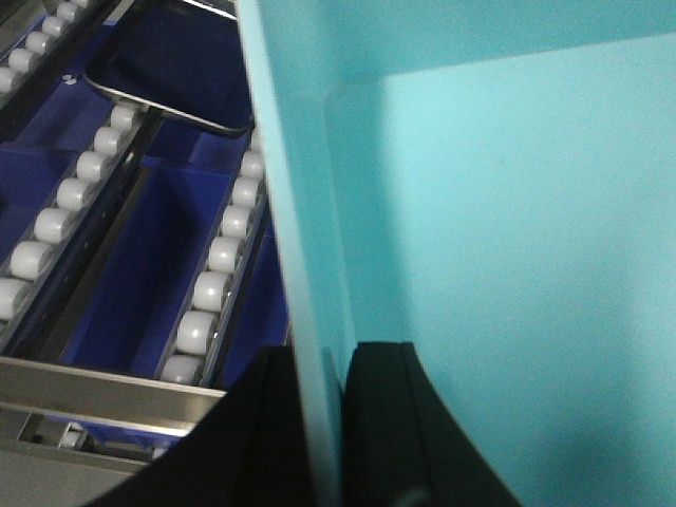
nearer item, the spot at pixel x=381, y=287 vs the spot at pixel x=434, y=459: the spot at pixel x=434, y=459
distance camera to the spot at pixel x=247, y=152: 19.4 in
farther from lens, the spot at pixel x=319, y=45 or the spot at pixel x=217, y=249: the spot at pixel x=217, y=249
